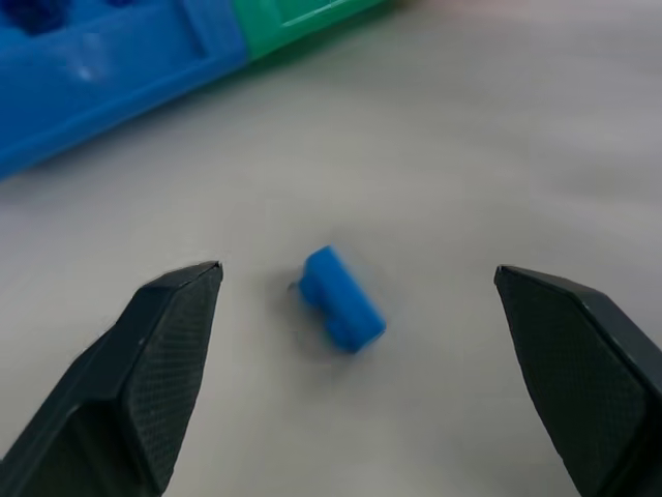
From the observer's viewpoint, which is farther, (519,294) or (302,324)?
(302,324)

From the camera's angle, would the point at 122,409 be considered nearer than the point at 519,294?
Yes

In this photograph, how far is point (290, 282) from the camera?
5.49 inches

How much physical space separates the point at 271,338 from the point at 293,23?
146 millimetres

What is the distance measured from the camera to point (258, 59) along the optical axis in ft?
0.676

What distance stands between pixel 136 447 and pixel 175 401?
0.040ft

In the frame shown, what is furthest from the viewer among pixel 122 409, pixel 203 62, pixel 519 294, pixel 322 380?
pixel 203 62

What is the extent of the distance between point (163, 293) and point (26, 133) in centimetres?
11.8

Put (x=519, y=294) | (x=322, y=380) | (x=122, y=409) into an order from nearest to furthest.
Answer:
1. (x=122, y=409)
2. (x=519, y=294)
3. (x=322, y=380)

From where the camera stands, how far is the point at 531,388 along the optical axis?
8.5 centimetres

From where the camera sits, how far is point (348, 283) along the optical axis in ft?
0.436

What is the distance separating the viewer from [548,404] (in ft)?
0.255

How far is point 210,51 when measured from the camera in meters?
0.170

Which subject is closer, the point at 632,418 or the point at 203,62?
the point at 632,418

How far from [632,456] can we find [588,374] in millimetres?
12

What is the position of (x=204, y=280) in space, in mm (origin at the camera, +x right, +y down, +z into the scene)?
(-27, 6, 88)

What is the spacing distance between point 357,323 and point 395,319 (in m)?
0.014

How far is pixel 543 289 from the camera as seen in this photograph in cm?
8.1

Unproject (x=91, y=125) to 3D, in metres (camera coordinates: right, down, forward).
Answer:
(-0.093, -0.048, 0.156)

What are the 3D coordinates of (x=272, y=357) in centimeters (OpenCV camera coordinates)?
(-1.8, 3.3, 12.6)

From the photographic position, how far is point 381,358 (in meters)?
0.128

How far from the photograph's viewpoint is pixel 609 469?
0.062 m
